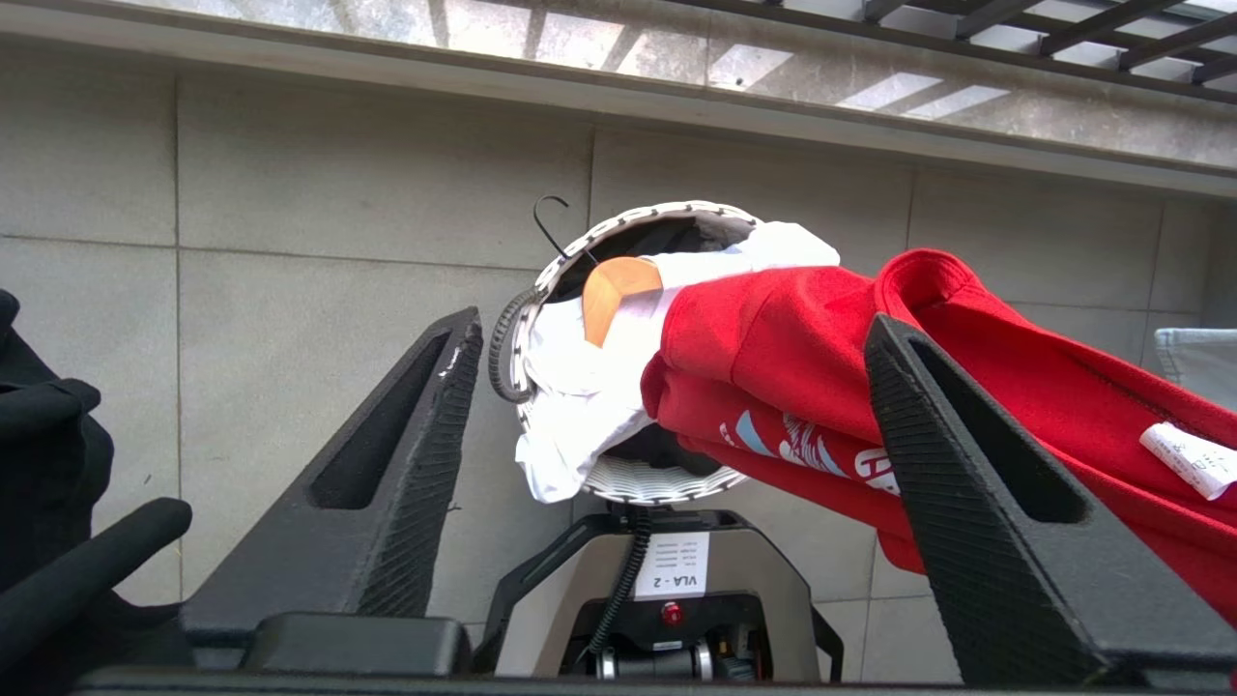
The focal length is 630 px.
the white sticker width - 3.8 inches
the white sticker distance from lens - 35.1 inches
